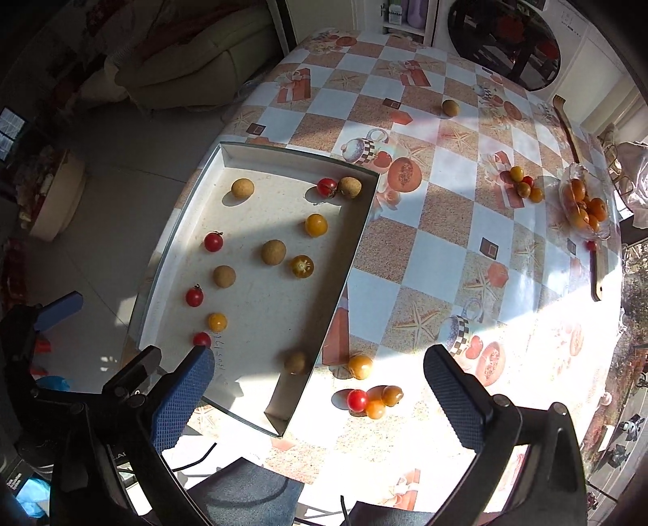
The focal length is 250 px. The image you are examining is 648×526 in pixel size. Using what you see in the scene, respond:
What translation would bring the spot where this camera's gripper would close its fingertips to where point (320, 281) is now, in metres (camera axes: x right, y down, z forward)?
(0.002, -0.031, 0.131)

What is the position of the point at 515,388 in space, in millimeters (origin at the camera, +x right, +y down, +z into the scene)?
(240, 136, 208)

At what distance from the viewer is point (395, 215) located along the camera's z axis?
26.6 centimetres

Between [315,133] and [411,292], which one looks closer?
[411,292]

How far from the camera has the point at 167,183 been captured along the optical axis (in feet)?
3.36

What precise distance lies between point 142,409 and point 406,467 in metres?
0.28

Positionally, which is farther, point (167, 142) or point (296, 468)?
point (167, 142)

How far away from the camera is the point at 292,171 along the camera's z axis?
0.947 ft

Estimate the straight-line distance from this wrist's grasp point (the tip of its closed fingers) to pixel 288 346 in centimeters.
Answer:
13.3

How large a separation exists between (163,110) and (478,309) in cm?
192.4

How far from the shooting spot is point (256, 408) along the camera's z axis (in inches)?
9.71

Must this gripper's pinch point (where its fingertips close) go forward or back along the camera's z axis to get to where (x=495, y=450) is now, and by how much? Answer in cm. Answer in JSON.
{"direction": "back", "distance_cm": 8.4}

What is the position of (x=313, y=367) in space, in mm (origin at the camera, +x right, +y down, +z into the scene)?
(-4, 83, 215)

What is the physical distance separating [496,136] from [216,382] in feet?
1.70

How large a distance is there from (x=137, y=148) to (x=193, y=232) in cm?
152.1

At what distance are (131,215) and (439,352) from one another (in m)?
1.45

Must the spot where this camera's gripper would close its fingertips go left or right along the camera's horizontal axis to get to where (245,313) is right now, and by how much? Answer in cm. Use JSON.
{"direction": "left", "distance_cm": 8.0}

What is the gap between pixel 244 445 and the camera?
0.24 m

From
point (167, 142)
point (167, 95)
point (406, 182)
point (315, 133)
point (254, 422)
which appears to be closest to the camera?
point (254, 422)

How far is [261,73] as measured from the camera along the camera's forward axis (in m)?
1.02

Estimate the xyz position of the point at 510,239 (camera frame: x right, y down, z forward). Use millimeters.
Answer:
(241, -46, 240)

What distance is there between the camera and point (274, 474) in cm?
23.0

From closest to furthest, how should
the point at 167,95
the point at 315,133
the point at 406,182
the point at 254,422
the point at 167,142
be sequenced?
the point at 254,422, the point at 406,182, the point at 315,133, the point at 167,95, the point at 167,142

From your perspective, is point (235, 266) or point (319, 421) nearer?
point (319, 421)

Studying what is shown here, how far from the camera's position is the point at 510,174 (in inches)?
9.89

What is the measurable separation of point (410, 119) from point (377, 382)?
34.5 centimetres

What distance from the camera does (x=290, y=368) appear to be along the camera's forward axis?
0.23 metres
